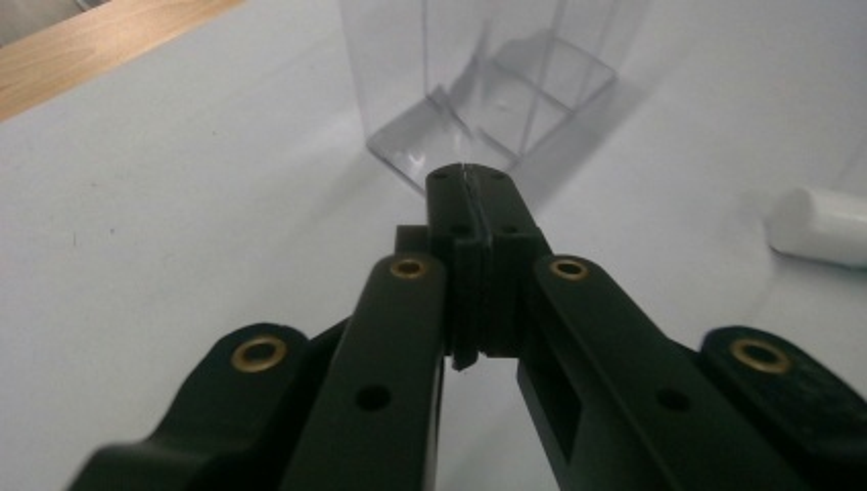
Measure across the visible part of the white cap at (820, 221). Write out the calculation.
Physical span ≈ 2.5 cm
Endpoints: (813, 259), (826, 191)
Span in the image = √((826 − 813)² + (259 − 191)²) = 69 px
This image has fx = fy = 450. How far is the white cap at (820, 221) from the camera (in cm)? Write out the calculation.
Distance = focal length × physical span / span in the image = 450 × 2.5 / 69 = 16.3 cm
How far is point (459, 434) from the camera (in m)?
0.141
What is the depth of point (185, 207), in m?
0.186
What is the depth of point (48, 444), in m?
0.139
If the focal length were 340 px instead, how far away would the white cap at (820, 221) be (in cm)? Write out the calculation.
Distance = focal length × physical span / span in the image = 340 × 2.5 / 69 = 12.3 cm
